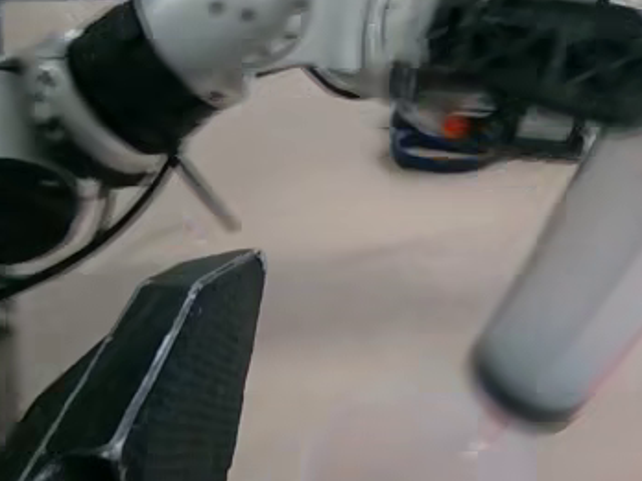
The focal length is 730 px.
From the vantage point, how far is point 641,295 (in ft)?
0.59

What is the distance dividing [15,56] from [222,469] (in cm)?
27.1

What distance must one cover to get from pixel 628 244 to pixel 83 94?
212 millimetres

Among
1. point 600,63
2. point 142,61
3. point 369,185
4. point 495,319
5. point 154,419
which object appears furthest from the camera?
point 369,185

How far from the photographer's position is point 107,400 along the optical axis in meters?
0.07

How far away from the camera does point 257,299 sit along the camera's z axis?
102 mm

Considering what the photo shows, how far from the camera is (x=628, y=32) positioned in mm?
161

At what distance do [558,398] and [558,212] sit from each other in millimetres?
52

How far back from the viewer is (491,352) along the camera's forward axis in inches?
8.19

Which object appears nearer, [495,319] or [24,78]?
[495,319]

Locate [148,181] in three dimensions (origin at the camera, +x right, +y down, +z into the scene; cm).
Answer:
(-7.4, -2.6, 32.9)

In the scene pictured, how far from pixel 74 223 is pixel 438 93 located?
178mm

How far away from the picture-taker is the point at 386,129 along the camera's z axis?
50.8 cm

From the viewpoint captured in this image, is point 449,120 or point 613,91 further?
point 449,120

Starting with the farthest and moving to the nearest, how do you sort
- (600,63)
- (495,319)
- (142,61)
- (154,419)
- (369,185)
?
1. (369,185)
2. (142,61)
3. (495,319)
4. (600,63)
5. (154,419)

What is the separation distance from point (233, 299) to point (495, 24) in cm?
12.0

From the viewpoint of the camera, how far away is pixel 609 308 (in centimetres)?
18.4

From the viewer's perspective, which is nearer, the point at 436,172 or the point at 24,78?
the point at 24,78

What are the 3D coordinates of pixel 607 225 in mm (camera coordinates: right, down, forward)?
(73, -4, 179)

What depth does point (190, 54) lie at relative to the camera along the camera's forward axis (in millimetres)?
276

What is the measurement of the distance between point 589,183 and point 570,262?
0.02m

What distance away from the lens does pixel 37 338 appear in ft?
1.22

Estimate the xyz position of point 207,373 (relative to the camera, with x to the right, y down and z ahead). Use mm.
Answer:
(-12, 15, 83)
